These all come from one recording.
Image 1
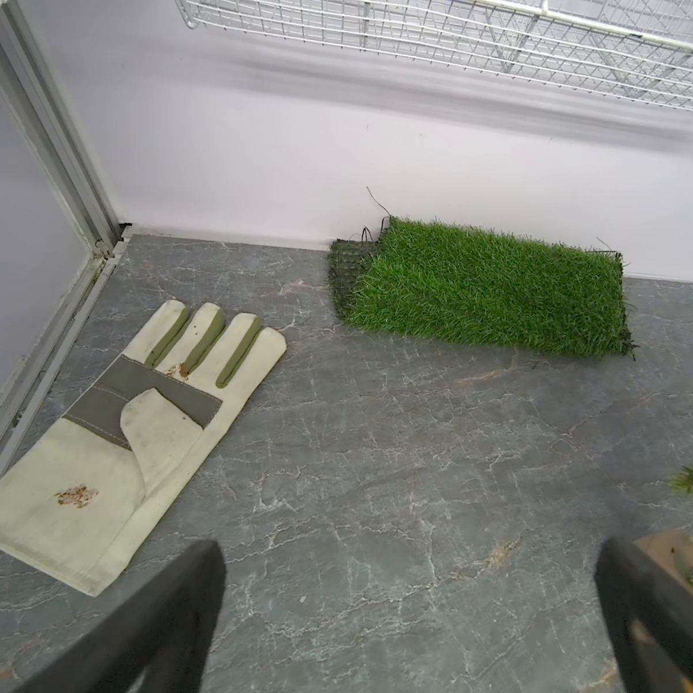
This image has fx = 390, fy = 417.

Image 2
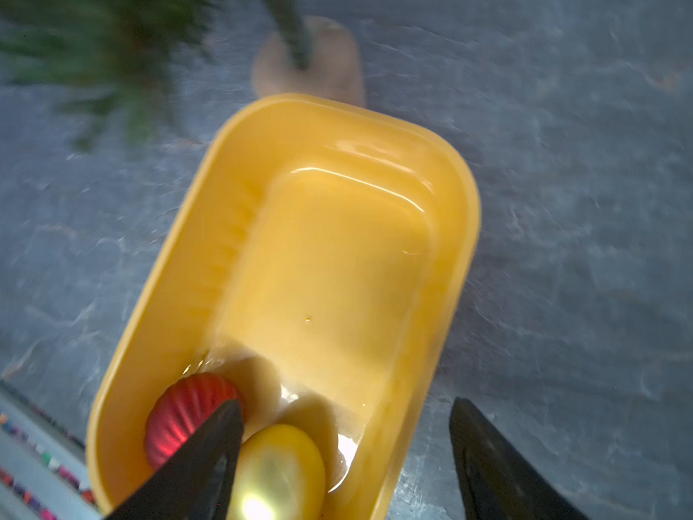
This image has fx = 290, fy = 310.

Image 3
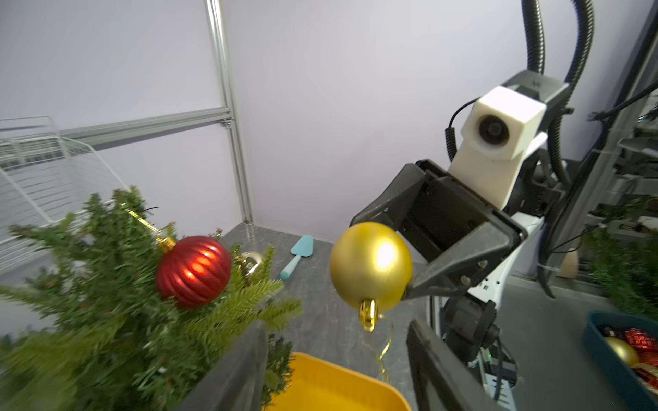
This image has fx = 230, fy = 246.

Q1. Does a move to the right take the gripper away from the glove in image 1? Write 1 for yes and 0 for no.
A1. 1

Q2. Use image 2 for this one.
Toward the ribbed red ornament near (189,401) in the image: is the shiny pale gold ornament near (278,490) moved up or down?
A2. up

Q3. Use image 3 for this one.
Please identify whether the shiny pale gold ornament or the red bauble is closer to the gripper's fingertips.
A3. the shiny pale gold ornament

